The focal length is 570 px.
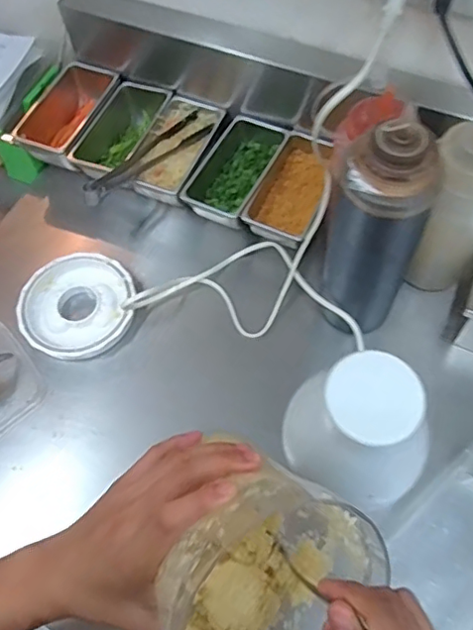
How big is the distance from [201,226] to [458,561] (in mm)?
442

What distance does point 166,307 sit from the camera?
0.627m

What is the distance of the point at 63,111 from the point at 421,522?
63.5cm

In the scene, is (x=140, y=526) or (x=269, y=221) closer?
(x=140, y=526)

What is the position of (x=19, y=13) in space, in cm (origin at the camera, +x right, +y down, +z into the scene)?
(-26.9, -37.5, 69.9)

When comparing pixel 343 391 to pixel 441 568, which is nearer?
pixel 343 391

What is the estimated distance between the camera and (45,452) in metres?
0.585

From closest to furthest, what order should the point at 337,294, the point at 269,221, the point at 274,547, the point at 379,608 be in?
the point at 379,608, the point at 274,547, the point at 337,294, the point at 269,221

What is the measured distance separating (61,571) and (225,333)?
308 millimetres

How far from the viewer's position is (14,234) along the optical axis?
690 millimetres

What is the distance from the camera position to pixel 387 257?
1.587ft

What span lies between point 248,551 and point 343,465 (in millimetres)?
136

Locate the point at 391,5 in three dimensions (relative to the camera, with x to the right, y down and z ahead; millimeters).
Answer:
(127, -255, 452)

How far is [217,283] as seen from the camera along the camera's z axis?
63.9cm

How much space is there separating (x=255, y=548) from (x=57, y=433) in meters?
0.288

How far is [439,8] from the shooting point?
17.79 inches

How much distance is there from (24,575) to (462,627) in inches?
14.24

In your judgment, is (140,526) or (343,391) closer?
(140,526)

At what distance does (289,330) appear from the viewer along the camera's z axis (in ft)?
1.979

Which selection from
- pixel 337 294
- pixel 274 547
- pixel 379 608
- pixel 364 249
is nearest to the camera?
pixel 379 608

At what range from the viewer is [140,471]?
1.239 ft

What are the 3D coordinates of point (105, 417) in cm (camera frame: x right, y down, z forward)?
(-13.6, 10.7, 60.0)

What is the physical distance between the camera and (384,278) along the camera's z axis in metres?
0.519
